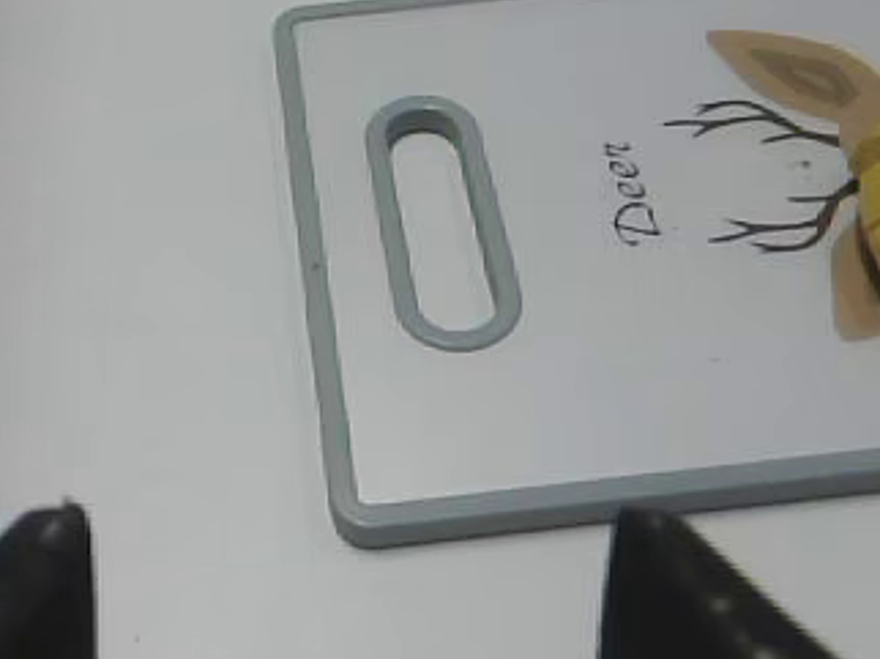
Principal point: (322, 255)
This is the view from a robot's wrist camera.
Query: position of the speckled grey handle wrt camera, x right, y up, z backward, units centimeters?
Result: (2.9, 4.7, -47.4)
